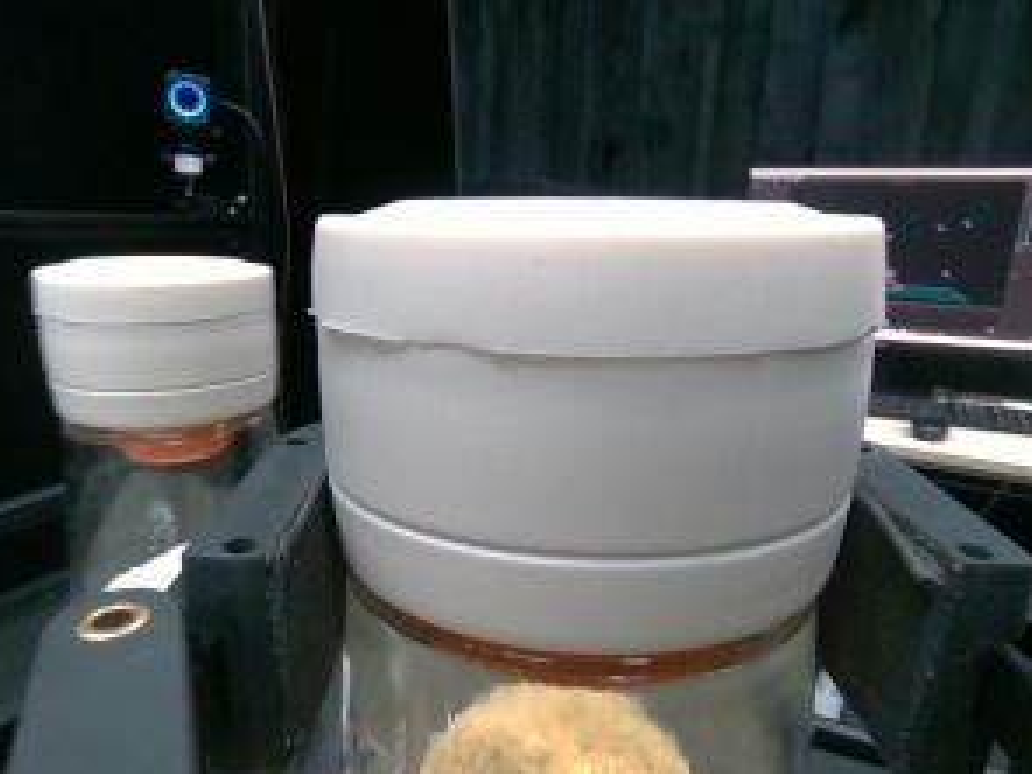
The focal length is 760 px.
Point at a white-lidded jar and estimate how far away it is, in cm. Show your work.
Position in the image: (155, 323)
Endpoints: (63, 428), (271, 400)
Span in pixels = √((271 − 63)² + (428 − 400)²) = 210 px
Physical span ≈ 4.6 cm
Distance from the camera = focal length × physical span / span in pixels = 760 × 4.6 / 210 = 16.6 cm
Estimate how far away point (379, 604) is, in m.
0.08
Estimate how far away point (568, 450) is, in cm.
6.2
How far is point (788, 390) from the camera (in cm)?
6.4
